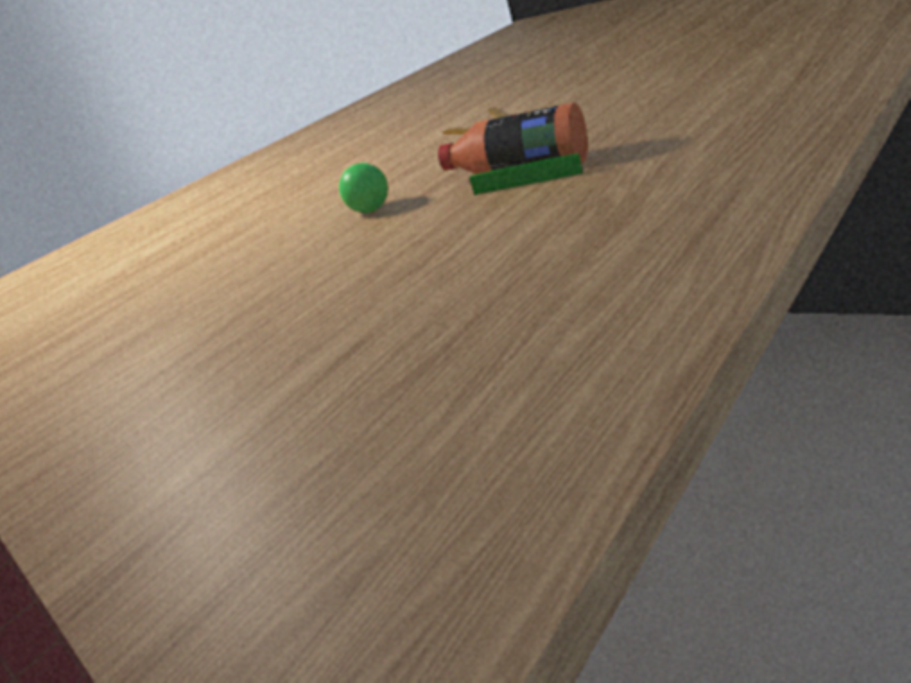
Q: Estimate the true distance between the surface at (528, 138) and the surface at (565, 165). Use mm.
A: 51 mm
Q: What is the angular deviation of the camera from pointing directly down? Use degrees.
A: 65°
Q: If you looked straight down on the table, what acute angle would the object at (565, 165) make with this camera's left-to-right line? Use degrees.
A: 16°
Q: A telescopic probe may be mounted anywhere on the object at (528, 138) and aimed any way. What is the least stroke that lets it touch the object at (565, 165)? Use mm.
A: 7 mm
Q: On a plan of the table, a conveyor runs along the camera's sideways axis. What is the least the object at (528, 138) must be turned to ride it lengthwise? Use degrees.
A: 22°
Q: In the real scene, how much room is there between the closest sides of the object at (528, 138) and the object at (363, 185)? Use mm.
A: 61 mm
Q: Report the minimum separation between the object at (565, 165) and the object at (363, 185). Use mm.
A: 101 mm
